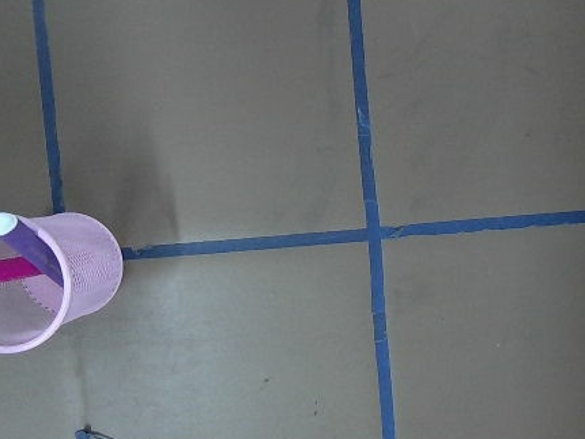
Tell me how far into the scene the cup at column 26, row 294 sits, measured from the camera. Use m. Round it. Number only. 0.52
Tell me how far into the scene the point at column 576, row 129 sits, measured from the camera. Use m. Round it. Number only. 0.46
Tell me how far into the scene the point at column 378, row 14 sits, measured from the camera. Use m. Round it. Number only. 0.48
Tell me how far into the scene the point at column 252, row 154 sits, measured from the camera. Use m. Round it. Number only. 0.49
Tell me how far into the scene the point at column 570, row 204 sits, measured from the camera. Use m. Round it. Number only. 0.47
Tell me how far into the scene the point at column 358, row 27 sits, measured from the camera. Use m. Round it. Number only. 0.48
